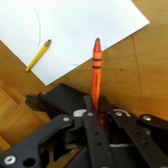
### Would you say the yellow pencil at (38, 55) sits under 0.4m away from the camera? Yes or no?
Yes

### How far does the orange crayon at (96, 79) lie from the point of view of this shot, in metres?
0.15m

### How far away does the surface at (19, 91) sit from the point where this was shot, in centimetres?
58cm

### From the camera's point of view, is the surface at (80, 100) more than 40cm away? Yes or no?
No

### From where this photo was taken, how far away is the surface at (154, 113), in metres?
0.22m

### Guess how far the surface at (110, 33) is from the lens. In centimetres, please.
17cm

